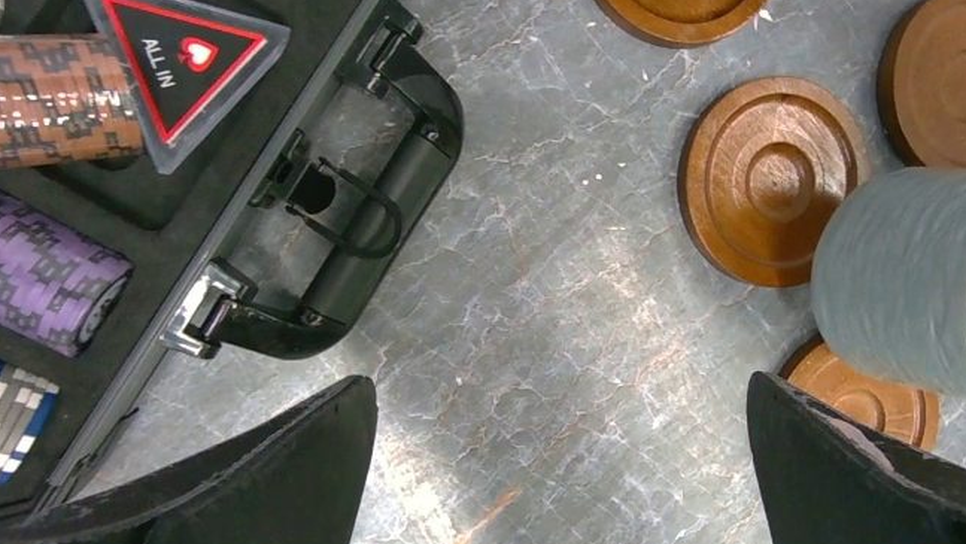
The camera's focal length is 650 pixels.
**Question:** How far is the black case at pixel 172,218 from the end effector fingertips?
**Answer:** The fingertips are 17.6 centimetres from the black case at pixel 172,218.

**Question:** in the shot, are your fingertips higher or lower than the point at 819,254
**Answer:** In the shot, the fingertips appear lower than the point at 819,254.

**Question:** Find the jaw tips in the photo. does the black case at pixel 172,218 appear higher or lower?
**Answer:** In the photo, the black case at pixel 172,218 appears higher than the jaw tips.

